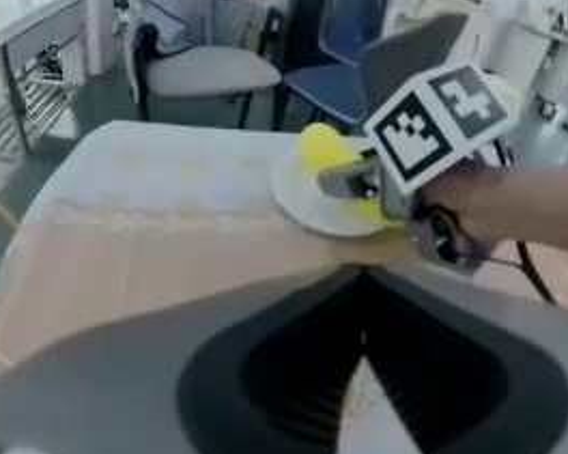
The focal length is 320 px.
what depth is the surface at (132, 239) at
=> 29.7 centimetres.
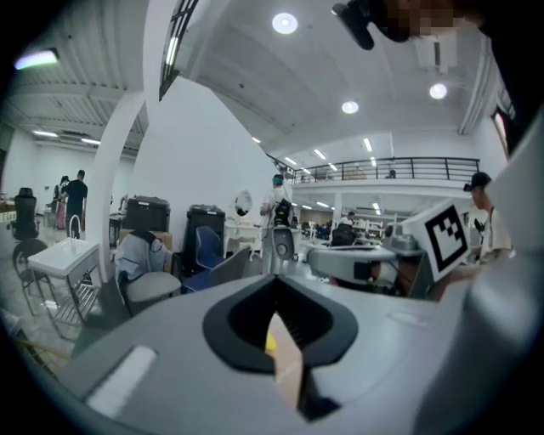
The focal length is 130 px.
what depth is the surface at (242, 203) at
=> 294.9 centimetres.
